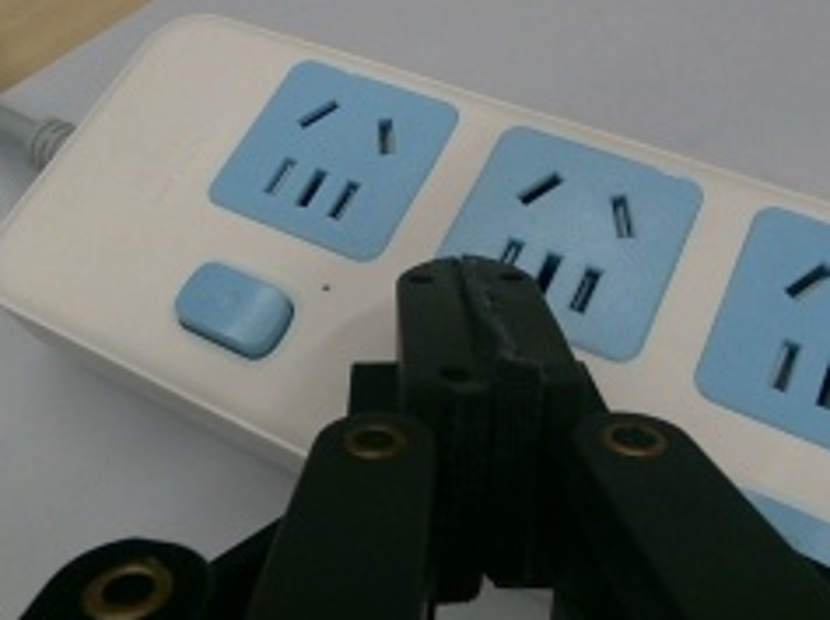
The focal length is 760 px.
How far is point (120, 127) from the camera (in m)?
0.140
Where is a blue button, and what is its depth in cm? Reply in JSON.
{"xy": [232, 310], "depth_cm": 11.8}
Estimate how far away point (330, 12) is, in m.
0.189
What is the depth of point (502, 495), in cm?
8.0
